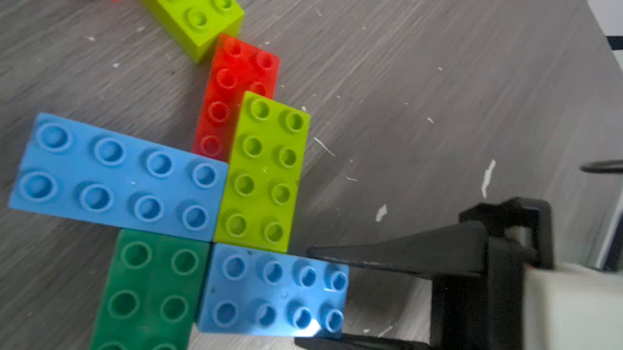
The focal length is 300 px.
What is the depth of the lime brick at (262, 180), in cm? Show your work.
True size ≈ 6.2 cm
Edges: (250, 247), (278, 103)
Size in pixels = sqrt((278 - 250)^2 + (247 - 103)^2) = 147 px
Depth = focal length * true size / size in pixels = 300 * 6.2 / 147 = 12.7 cm
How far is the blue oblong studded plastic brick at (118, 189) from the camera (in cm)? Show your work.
True size ≈ 3.1 cm
Edges: (110, 225), (130, 137)
Size in pixels = sqrt((130 - 110)^2 + (225 - 137)^2) = 90 px
Depth = focal length * true size / size in pixels = 300 * 3.1 / 90 = 10.3 cm
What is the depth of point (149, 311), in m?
0.111
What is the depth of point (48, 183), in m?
0.101
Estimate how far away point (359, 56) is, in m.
0.212
